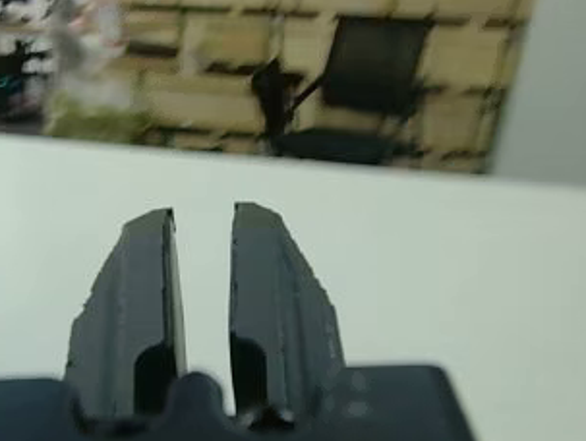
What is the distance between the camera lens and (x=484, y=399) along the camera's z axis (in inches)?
11.78

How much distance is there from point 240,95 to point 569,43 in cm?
133.8

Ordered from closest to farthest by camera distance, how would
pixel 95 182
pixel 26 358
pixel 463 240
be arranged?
pixel 26 358 < pixel 463 240 < pixel 95 182

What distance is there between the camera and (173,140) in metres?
2.831

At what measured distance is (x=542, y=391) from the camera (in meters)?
0.312

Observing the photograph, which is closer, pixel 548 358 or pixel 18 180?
pixel 548 358

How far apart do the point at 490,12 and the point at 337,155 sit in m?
0.991

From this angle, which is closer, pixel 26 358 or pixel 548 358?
pixel 26 358

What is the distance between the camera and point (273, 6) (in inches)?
106.85

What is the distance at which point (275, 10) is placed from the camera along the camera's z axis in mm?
2726

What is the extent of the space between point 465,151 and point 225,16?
1275 mm

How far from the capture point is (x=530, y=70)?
8.185ft

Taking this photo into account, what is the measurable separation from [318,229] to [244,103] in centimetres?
226.7

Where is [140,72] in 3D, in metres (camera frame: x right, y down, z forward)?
(-0.747, -0.727, 2.768)

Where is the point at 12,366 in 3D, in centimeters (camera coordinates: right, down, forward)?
(-14.3, 7.5, 27.4)

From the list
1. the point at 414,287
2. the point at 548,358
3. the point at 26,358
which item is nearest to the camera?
the point at 26,358

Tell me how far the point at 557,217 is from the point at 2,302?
1.715 feet

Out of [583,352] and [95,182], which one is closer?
[583,352]

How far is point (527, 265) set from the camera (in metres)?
0.481

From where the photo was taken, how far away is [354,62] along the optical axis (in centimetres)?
245.7

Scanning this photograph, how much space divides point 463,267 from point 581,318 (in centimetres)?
8.7

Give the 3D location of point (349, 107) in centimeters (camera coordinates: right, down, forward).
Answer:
(23.0, -47.7, 250.5)

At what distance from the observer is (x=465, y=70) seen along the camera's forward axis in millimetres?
2662
